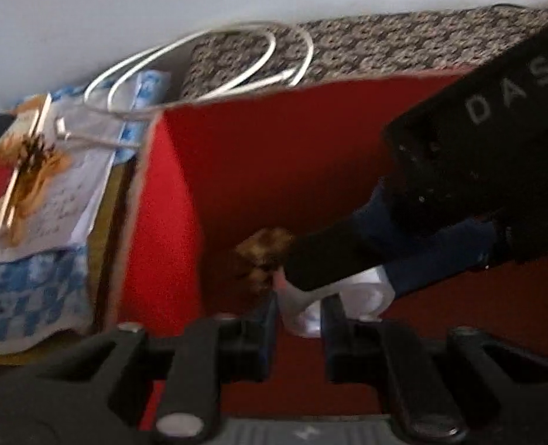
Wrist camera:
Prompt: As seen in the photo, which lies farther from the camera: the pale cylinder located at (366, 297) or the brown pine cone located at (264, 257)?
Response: brown pine cone

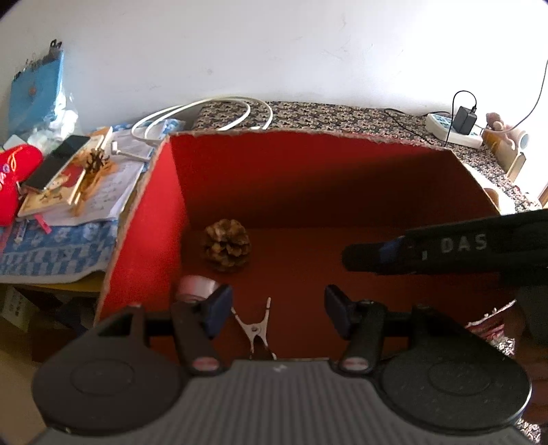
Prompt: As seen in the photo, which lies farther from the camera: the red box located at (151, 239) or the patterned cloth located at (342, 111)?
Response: patterned cloth

